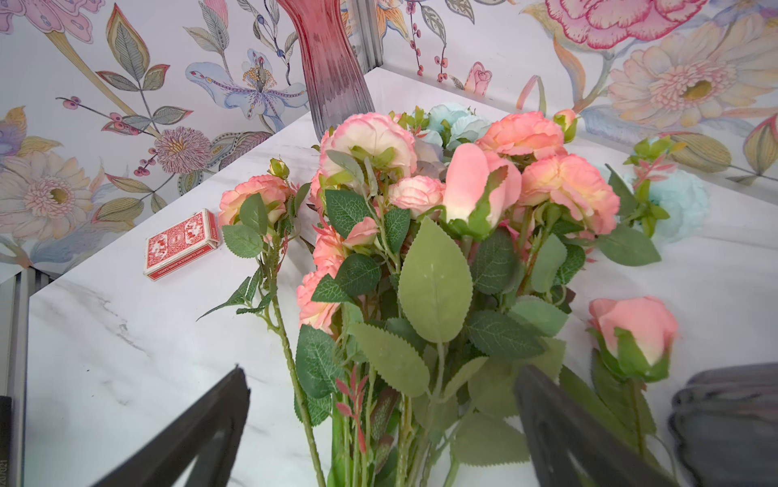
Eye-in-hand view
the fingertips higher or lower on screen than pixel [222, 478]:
higher
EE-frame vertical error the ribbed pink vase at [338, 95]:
up by 7.9 cm
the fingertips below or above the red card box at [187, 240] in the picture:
below
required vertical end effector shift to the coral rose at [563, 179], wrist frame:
up by 3.0 cm
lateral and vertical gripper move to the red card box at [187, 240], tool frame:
left by 26.9 cm and down by 8.8 cm
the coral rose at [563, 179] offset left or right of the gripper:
right by 13.8 cm
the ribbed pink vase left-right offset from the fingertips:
left by 5.9 cm
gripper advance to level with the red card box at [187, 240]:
26.8 cm
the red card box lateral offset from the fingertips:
left by 26.9 cm
